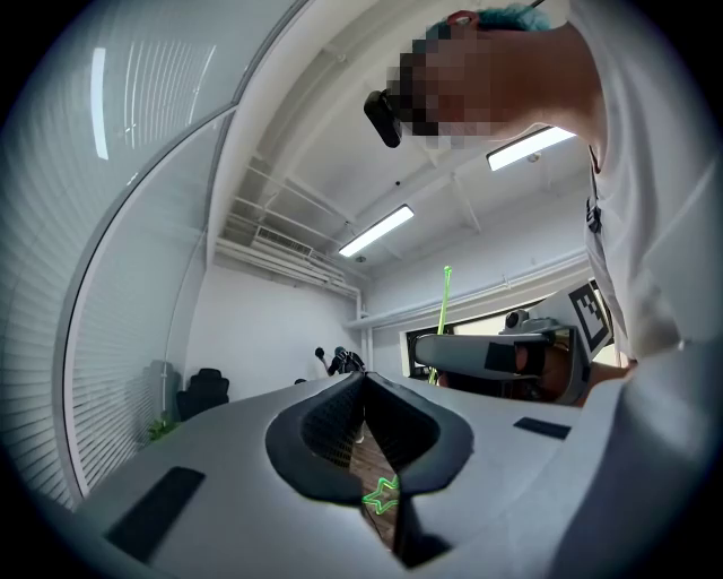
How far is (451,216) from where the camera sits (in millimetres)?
2574

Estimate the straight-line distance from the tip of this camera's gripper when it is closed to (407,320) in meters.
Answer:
3.28

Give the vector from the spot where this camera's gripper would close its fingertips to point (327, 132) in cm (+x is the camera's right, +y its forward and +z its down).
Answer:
(-44.6, 140.8, -184.2)

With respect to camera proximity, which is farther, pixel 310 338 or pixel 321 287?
pixel 321 287

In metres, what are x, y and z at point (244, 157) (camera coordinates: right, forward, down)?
(-1.302, 1.333, -1.418)

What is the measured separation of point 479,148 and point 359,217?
6.431ft

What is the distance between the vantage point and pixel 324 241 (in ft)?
10.21

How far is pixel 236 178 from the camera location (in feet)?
4.84

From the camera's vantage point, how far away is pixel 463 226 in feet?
9.06

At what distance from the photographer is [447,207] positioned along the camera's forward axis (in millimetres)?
2414

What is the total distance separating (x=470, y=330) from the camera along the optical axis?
2.58m

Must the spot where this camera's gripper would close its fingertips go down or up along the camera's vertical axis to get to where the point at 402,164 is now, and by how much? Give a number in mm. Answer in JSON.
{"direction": "up", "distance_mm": 1679}

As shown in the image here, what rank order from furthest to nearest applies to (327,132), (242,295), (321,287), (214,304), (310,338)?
1. (321,287)
2. (310,338)
3. (242,295)
4. (214,304)
5. (327,132)

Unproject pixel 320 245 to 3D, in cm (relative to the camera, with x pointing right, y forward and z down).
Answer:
(-88.5, 322.6, -84.6)

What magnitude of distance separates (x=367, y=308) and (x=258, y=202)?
9.685ft

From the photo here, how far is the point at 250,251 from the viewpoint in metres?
2.22

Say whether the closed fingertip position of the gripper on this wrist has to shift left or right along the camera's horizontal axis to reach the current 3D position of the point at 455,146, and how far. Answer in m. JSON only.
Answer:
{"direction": "right", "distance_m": 1.123}

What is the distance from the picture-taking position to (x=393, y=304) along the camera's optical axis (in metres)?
3.41

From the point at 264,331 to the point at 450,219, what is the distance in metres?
3.63

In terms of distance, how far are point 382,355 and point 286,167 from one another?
11.915 ft

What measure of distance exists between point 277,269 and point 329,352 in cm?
185.3

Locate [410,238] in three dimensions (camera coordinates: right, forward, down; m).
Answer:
(0.847, 3.054, -0.954)

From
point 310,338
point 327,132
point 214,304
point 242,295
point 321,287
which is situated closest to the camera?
point 327,132

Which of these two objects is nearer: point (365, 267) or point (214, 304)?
point (214, 304)

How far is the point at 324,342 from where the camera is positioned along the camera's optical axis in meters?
3.25

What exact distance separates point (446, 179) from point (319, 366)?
3.63 meters

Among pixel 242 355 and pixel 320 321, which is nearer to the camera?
pixel 242 355
